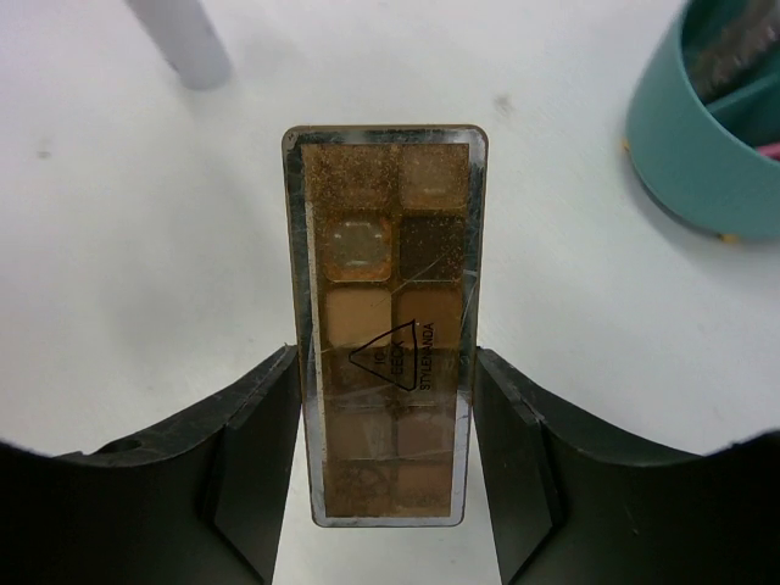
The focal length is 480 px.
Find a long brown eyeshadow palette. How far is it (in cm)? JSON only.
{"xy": [385, 201], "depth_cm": 12.5}
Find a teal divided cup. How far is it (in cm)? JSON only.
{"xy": [695, 157], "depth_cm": 25.7}
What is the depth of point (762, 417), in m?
0.281
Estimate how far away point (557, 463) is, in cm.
7.1
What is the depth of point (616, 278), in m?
0.311
